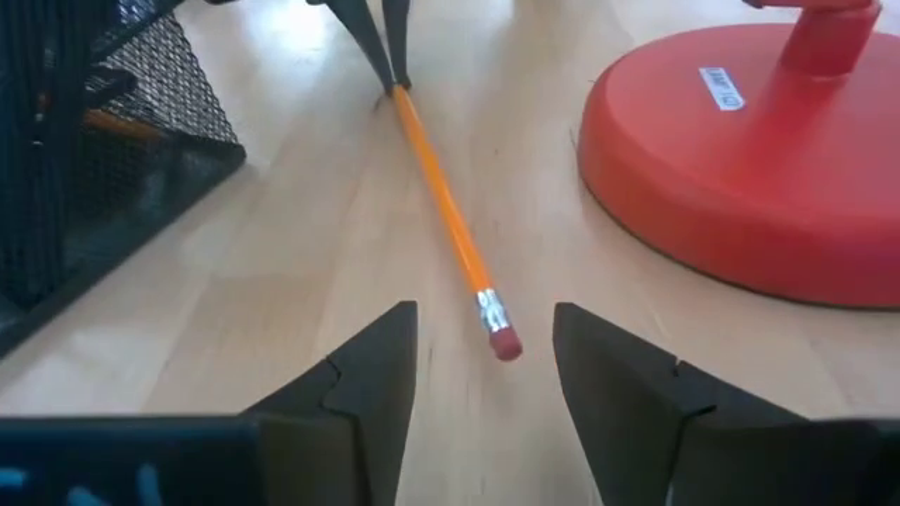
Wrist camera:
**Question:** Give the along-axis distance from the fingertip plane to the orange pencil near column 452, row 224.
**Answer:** ~63 mm.

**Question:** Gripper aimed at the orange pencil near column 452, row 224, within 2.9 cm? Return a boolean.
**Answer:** True

